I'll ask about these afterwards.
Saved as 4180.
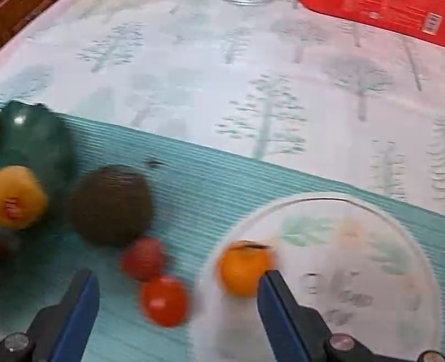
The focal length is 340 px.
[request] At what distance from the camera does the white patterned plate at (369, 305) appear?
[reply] 228 millimeters.
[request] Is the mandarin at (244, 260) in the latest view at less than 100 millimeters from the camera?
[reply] No.
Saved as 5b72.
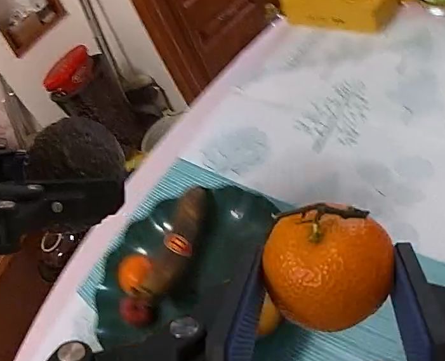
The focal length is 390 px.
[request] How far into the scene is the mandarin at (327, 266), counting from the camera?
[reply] 97 millimeters.
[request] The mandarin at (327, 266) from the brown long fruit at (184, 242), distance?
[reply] 311 millimeters.
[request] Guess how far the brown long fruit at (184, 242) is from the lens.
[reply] 398 millimeters.
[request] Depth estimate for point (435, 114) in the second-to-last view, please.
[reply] 346 millimeters.
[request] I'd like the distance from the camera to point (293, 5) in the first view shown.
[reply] 483 millimeters.
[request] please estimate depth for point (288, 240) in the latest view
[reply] 107 millimeters.
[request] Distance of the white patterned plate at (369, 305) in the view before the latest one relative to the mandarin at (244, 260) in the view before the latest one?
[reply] 109 millimeters.
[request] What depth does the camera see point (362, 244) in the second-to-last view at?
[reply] 257 millimeters.
